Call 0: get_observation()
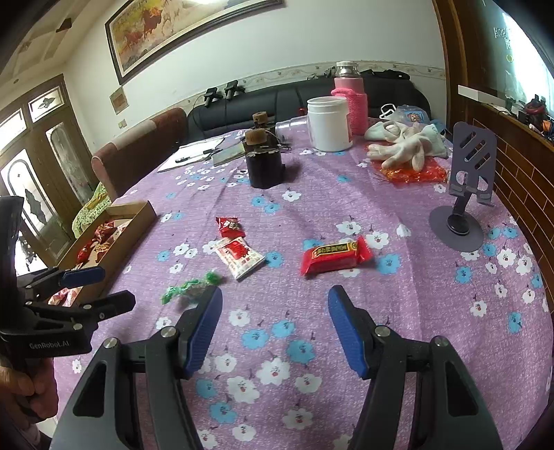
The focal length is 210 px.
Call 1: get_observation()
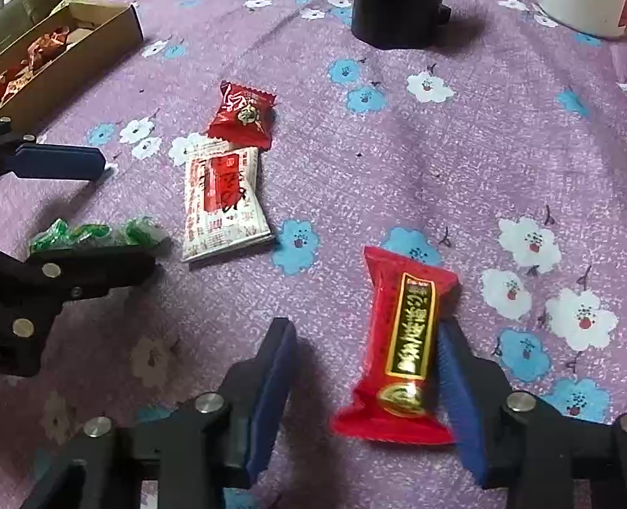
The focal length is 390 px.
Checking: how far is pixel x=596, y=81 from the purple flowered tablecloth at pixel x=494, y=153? About 10.9 cm
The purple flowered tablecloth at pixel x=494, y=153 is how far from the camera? About 16.1 cm
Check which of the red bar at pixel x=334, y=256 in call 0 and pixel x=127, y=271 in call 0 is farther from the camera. Pixel x=127, y=271 in call 0
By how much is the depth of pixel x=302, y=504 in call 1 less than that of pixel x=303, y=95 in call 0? 110.1 cm
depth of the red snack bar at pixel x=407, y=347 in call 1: About 11.4 cm
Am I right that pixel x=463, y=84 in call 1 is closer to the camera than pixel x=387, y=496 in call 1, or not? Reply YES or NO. NO
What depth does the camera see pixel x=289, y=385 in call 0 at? About 12.8 cm
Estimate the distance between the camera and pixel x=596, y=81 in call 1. About 17.5 cm
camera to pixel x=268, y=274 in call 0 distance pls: About 21.3 cm
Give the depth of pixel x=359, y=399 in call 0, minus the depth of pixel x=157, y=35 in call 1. -17.9 cm
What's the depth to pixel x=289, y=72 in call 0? About 127.8 cm
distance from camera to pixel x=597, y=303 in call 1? About 11.3 cm
